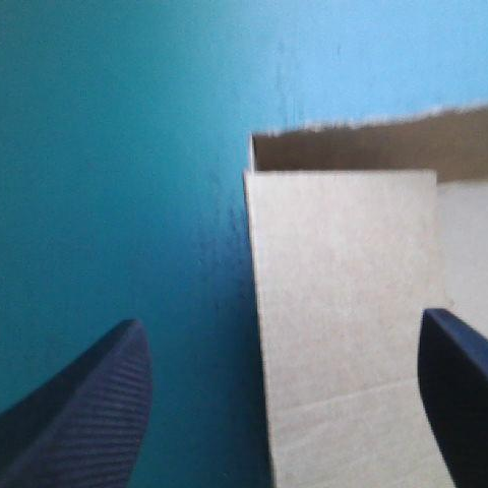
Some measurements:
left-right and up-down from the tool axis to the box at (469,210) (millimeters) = 116 to the right, 32 down
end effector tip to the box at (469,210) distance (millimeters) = 222
